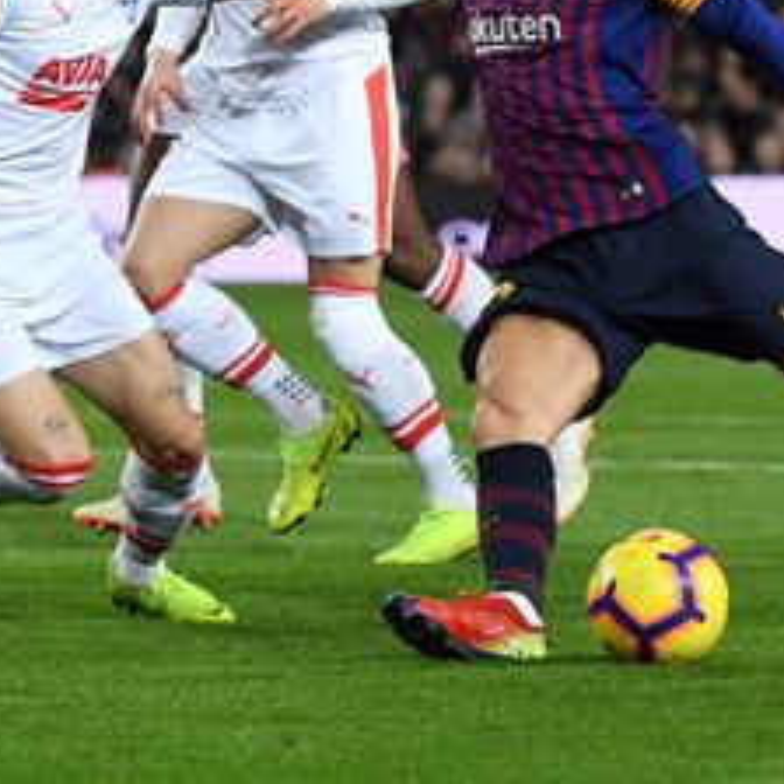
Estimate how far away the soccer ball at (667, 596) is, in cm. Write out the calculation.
Edges: (585, 595), (731, 595)
Physical size ≈ 31.1 cm
Size in the image = 731 − 585 = 146 px
Focal length ≈ 7560 px
Depth = focal length × physical size / size in the image = 7560 × 31.1 / 146 = 1610.4 cm
